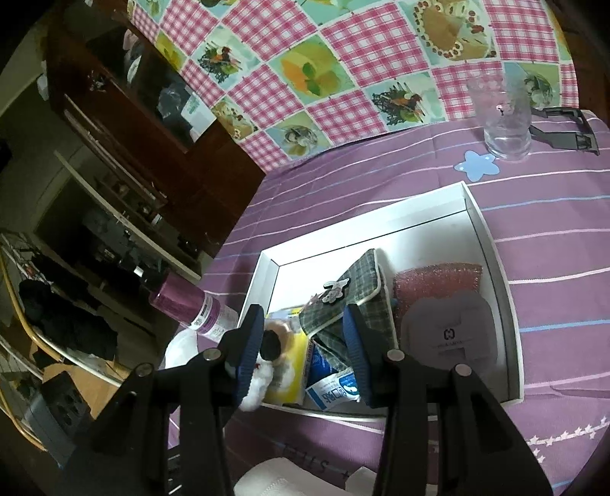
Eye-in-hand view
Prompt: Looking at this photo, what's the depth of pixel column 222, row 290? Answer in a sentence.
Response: Relative to the camera, pixel column 222, row 290 sits at a depth of 42.1 cm.

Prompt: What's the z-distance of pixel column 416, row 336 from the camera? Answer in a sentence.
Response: The estimated depth of pixel column 416, row 336 from the camera is 12.7 cm.

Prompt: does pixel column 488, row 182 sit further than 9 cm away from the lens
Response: yes

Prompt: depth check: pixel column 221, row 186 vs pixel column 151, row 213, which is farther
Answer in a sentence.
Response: From the camera's viewpoint, the farther of pixel column 221, row 186 and pixel column 151, row 213 is pixel column 151, row 213.

